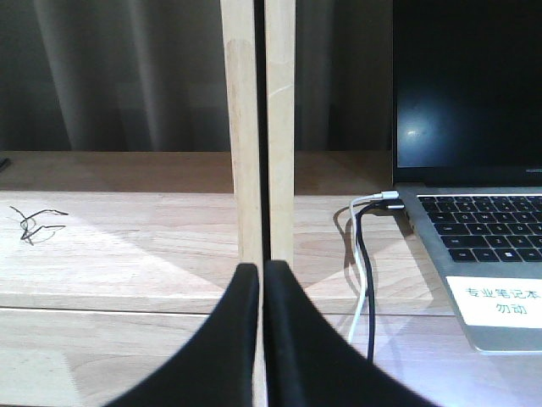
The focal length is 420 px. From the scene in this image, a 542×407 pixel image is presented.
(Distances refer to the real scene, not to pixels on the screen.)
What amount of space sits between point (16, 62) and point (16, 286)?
1.461 feet

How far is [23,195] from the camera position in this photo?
0.496 m

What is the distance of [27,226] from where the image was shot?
0.436 metres

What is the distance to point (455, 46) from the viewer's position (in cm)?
43.6

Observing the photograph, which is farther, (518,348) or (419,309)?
(419,309)

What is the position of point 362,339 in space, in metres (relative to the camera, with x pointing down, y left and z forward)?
(0.120, -0.079, 0.327)

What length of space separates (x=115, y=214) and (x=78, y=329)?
0.129 metres

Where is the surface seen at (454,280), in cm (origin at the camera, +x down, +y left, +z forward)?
(7.3, -14.8, 32.4)

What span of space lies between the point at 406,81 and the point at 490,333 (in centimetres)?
27.2

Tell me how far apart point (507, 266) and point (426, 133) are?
0.565ft

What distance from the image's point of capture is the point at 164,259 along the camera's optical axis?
382 mm

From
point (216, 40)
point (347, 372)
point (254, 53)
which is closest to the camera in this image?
point (347, 372)

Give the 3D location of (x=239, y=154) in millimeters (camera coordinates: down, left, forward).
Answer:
(-20, 14, 273)

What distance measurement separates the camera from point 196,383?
0.208 feet

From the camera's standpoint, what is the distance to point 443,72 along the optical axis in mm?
445

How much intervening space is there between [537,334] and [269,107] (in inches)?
9.04

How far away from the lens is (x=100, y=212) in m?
0.458

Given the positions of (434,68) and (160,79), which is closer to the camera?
(434,68)

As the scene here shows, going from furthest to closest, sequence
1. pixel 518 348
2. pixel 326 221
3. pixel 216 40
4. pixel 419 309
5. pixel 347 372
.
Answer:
pixel 216 40 → pixel 326 221 → pixel 419 309 → pixel 518 348 → pixel 347 372

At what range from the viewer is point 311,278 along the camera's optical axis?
0.357 metres

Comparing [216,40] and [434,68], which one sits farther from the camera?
[216,40]

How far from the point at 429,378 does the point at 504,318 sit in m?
0.098

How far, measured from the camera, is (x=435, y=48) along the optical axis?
44.0 centimetres
